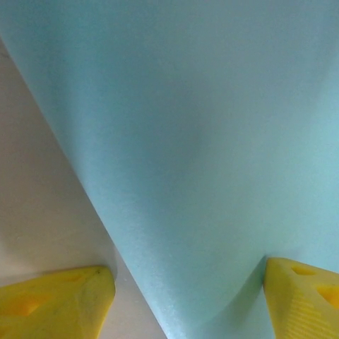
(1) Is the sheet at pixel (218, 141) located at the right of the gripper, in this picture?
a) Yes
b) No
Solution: a
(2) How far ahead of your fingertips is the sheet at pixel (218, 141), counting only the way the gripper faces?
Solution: 9 millimeters.
